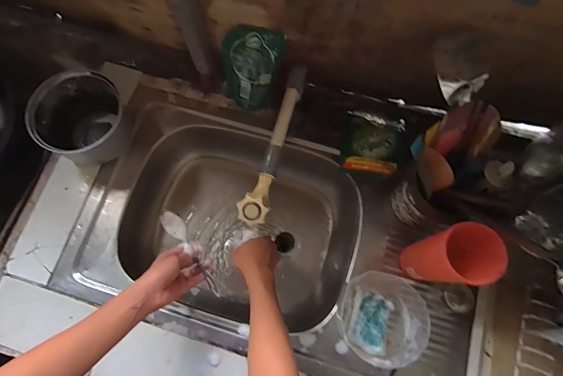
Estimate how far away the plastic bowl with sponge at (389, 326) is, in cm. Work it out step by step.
Edge pixels: (383, 272), (383, 368)
Actual size ~ 16.7 cm
Apparent size = 368 - 272 = 96 px
Focal length ~ 340 px
Depth = focal length * actual size / apparent size = 340 * 16.7 / 96 = 59.1 cm
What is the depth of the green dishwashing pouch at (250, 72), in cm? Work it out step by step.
Edge pixels: (253, 26), (253, 111)
Actual size ~ 16.8 cm
Apparent size = 111 - 26 = 85 px
Depth = focal length * actual size / apparent size = 340 * 16.8 / 85 = 67.2 cm
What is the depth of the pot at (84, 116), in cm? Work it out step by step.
Edge pixels: (25, 123), (130, 124)
Actual size ~ 21.0 cm
Apparent size = sqrt((130 - 25)**2 + (124 - 123)**2) = 105 px
Depth = focal length * actual size / apparent size = 340 * 21.0 / 105 = 68.0 cm
